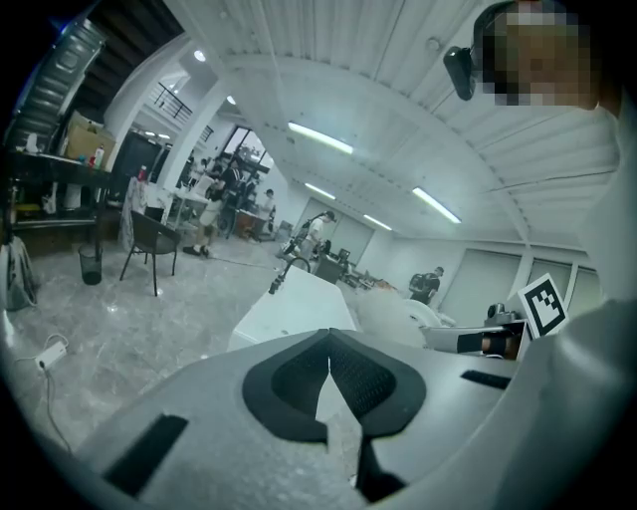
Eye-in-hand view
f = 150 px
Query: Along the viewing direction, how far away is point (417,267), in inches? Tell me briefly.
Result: The estimated depth of point (417,267) from the camera is 171.6 inches.
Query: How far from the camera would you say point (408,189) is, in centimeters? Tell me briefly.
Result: From where the picture was taken, point (408,189) is about 286.9 centimeters away.
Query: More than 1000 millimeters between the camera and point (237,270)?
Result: yep
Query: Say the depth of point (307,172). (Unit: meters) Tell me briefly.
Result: Point (307,172) sits 4.633 meters from the camera.
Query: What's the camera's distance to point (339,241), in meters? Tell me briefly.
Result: The distance from the camera to point (339,241) is 5.410 meters.
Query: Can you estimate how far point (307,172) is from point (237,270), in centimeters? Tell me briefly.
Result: The actual distance between point (237,270) and point (307,172) is close to 394.0 centimeters.
